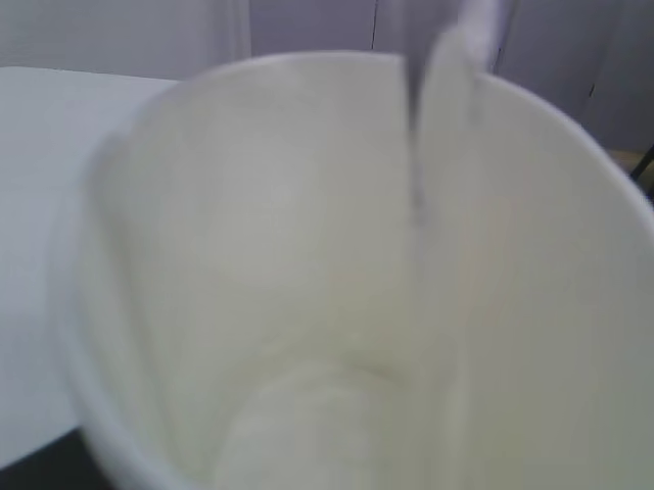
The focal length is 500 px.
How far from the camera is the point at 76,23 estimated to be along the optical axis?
71.3 centimetres

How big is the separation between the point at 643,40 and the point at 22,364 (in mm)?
1585

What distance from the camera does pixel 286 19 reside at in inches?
52.87

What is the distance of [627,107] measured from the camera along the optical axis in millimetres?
1490

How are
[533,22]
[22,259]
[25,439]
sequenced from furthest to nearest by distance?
[533,22] > [22,259] > [25,439]

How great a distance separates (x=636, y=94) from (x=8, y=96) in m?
1.548

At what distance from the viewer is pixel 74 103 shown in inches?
20.85

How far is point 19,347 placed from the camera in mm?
285

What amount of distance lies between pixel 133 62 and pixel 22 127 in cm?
41.8

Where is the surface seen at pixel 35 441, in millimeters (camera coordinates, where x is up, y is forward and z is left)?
(-102, 243, 140)

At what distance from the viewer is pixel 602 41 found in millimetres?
1365

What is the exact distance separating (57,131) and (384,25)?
105.2 cm

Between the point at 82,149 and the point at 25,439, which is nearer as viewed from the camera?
the point at 25,439

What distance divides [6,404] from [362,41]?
129.4 centimetres

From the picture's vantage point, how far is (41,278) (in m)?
0.330

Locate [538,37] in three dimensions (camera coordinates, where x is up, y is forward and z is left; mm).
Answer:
(513, 1361, -566)

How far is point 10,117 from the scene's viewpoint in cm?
49.7

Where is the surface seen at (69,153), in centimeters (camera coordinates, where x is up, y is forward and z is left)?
(6.7, 45.2, 22.9)

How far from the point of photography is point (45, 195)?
40.1 cm

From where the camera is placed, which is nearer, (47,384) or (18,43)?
(47,384)

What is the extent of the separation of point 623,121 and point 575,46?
1.027 ft

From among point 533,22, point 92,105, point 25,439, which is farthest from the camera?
point 533,22

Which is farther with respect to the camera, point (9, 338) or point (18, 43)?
point (18, 43)
